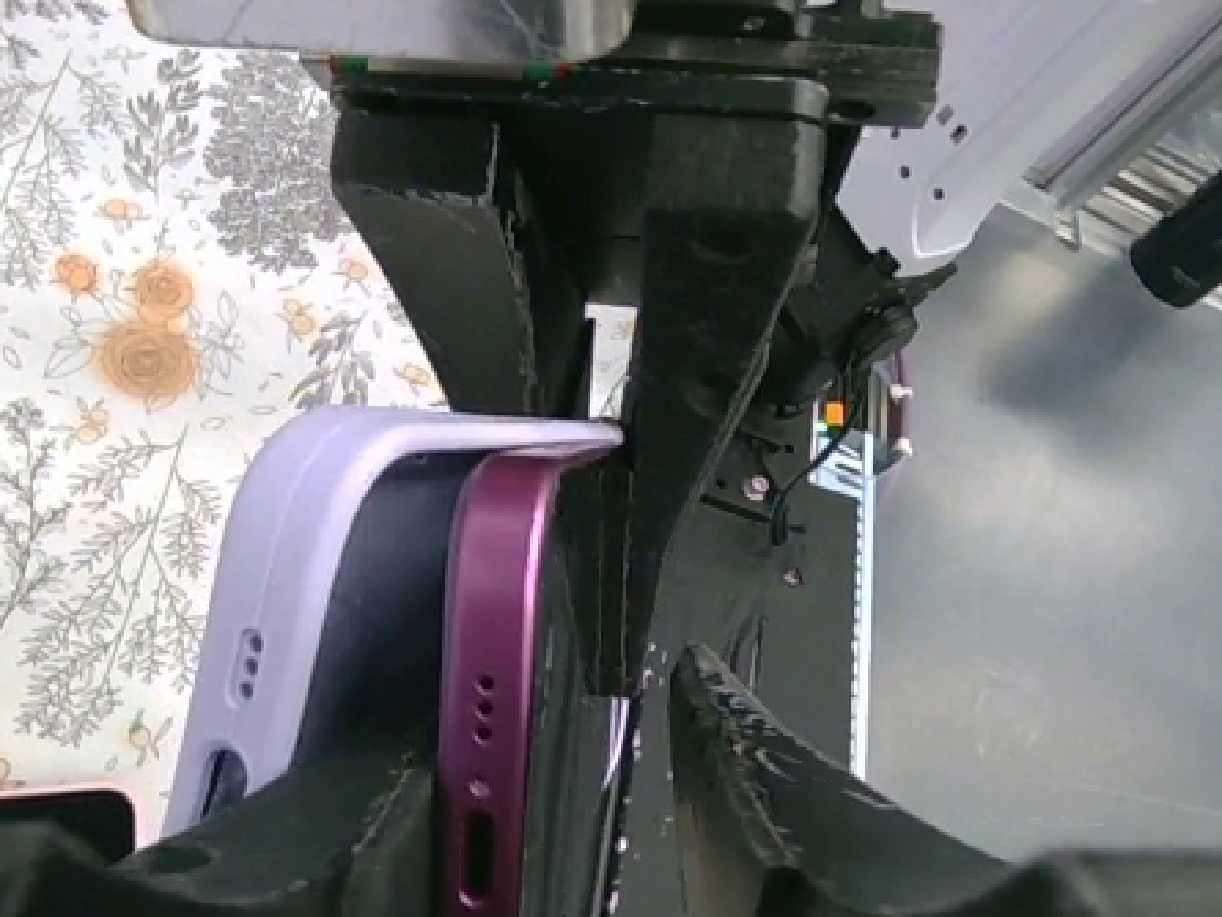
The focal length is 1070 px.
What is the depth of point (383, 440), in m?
0.10
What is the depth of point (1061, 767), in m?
0.60
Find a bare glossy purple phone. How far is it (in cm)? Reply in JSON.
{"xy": [498, 520], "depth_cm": 9.7}
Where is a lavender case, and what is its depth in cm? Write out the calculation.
Position in the image: (358, 484)
Endpoints: (235, 500), (419, 656)
Size in the image = √((419 − 235)² + (656 − 500)²) = 241 px
Physical size ≈ 2.4 cm
Distance = focal length × physical size / size in the image = 1070 × 2.4 / 241 = 10.7 cm
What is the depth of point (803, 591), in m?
0.59
